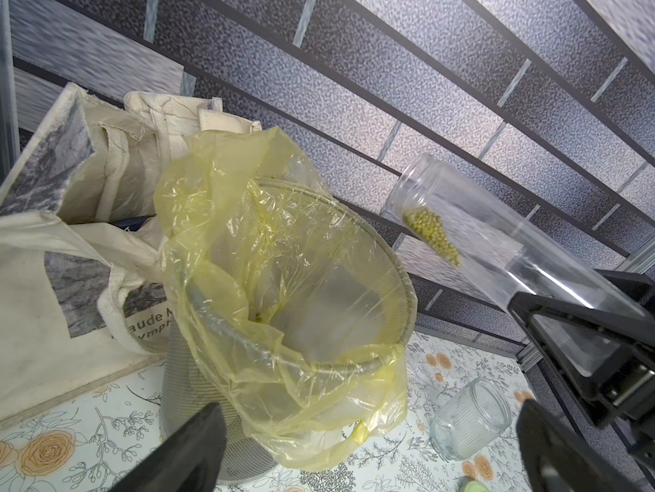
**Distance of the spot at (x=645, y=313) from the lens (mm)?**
Somewhere near 152 millimeters.

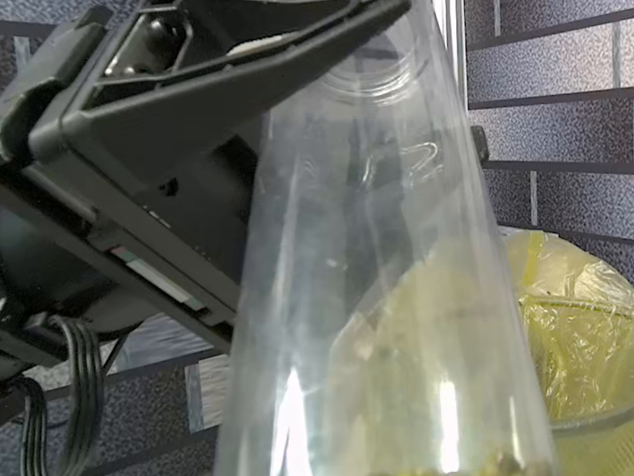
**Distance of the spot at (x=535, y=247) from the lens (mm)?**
Somewhere near 486 millimeters.

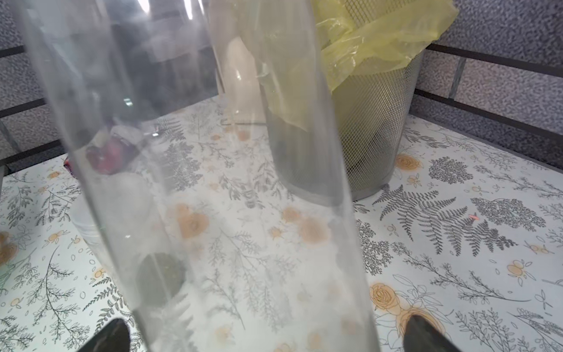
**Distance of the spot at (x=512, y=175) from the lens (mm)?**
Somewhere near 441 millimeters.

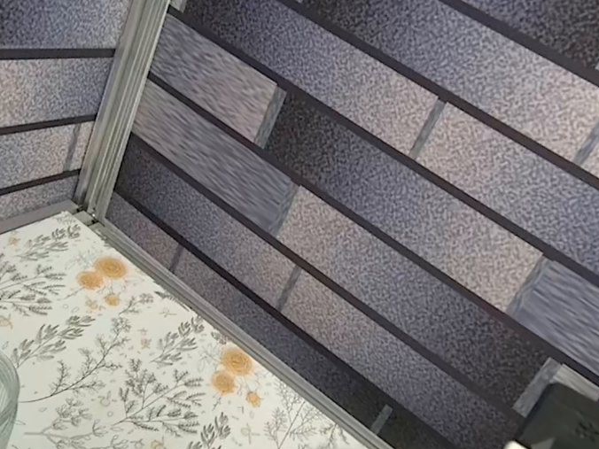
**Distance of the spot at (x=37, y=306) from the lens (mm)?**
Somewhere near 657 millimeters.

